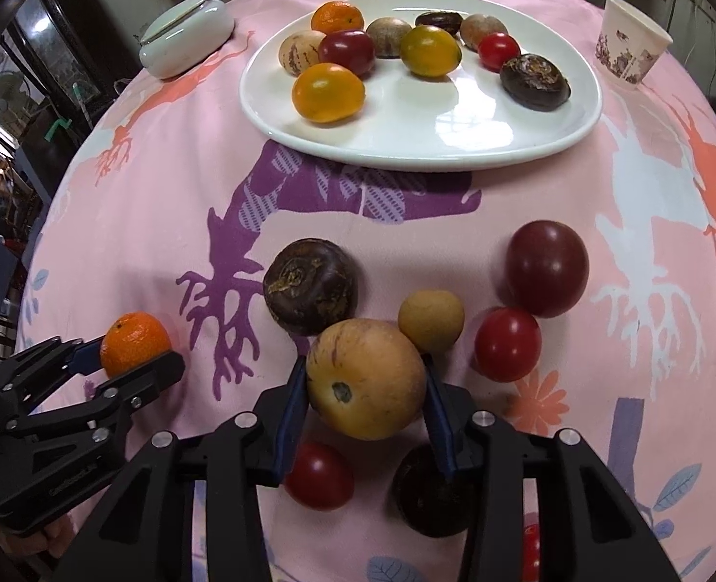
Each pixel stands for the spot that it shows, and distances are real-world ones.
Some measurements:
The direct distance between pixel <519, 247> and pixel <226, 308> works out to 143 millimetres.
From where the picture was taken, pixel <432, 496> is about 90 millimetres away.
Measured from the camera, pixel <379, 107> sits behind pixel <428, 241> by 27 millimetres.
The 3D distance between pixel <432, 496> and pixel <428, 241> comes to 111 millimetres.
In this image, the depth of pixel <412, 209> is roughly 141 millimetres.
